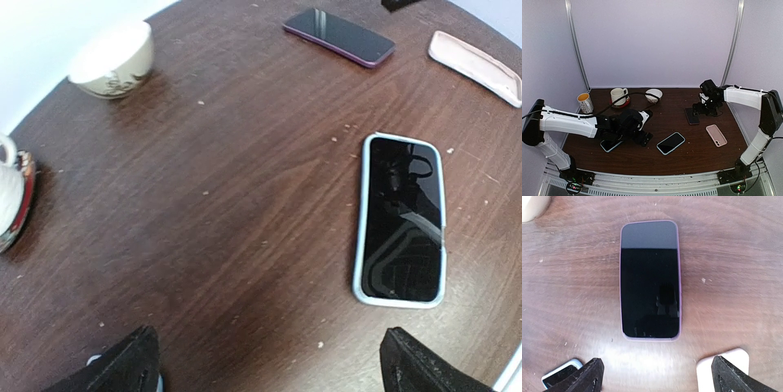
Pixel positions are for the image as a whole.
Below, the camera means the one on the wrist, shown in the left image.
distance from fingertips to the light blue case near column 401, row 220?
16.1 centimetres.

